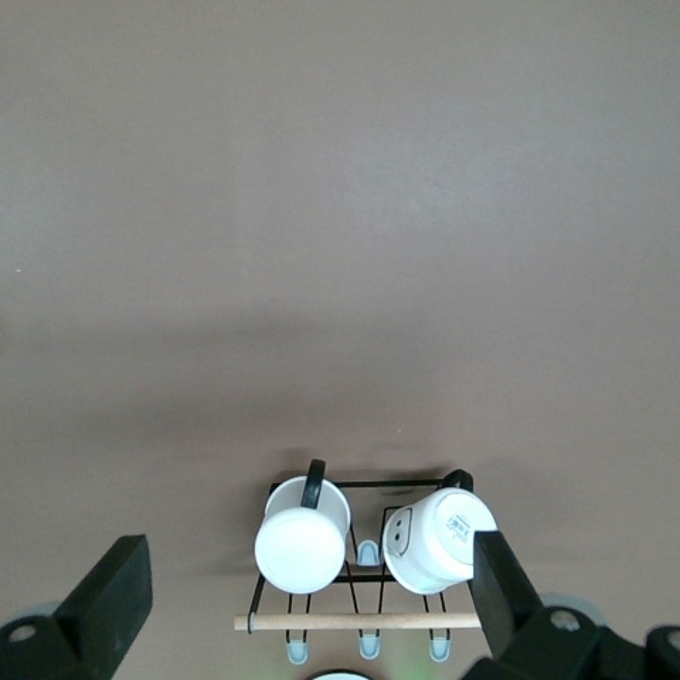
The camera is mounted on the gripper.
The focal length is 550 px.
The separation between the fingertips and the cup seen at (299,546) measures 372 millimeters.
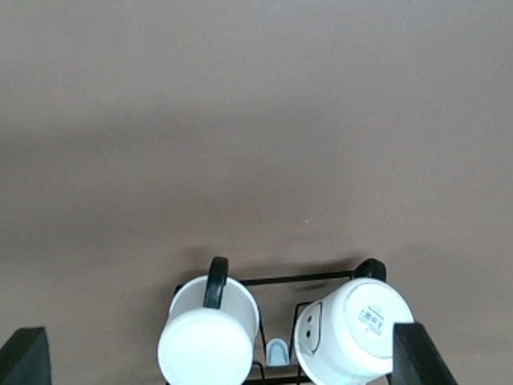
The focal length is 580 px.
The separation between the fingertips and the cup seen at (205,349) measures 379 millimeters.
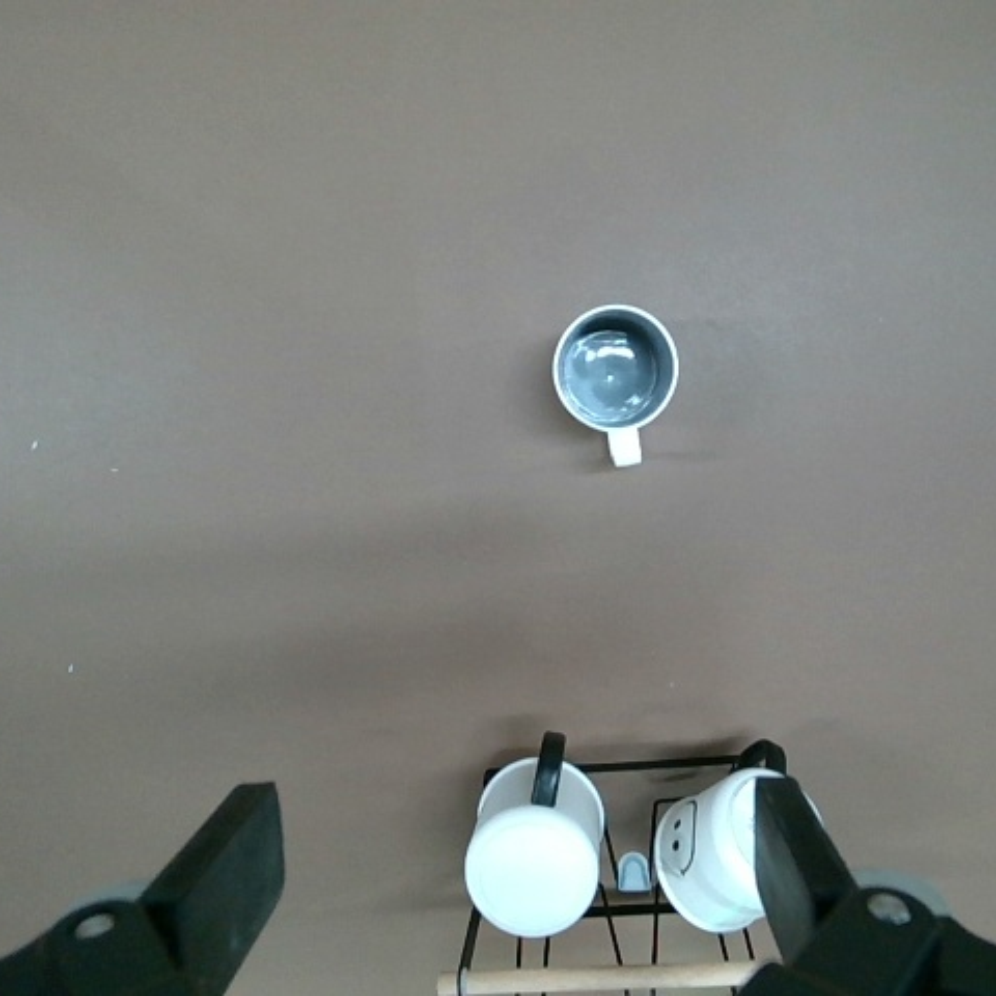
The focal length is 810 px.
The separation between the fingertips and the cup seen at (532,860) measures 376 millimeters.
